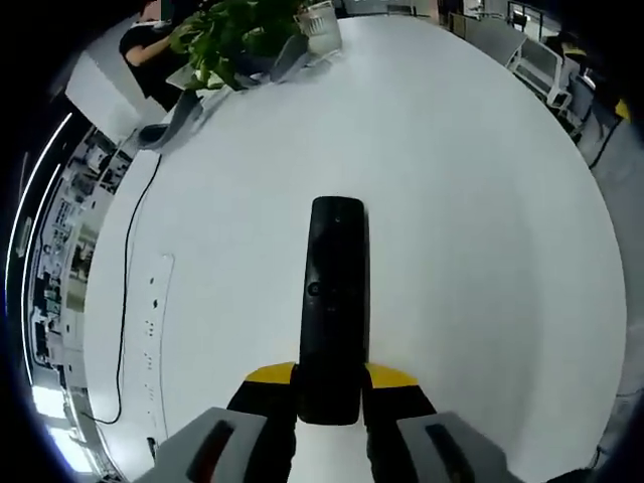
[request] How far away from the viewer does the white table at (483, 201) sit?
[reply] Approximately 5.6 inches
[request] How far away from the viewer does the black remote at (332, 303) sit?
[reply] Approximately 4.7 inches
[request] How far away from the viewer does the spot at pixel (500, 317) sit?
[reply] Approximately 4.5 inches
